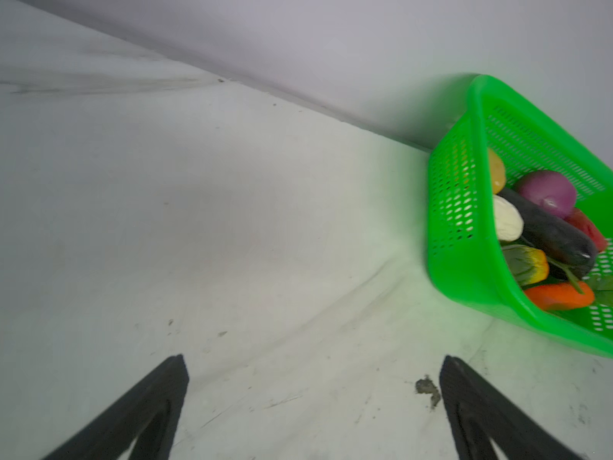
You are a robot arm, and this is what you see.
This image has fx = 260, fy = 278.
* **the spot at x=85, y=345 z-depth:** 16 centimeters.
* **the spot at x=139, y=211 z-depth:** 19 centimeters.
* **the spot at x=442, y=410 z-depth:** 24 centimeters.
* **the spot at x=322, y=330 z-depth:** 22 centimeters.
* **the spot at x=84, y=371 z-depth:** 16 centimeters.
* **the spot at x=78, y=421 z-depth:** 15 centimeters.
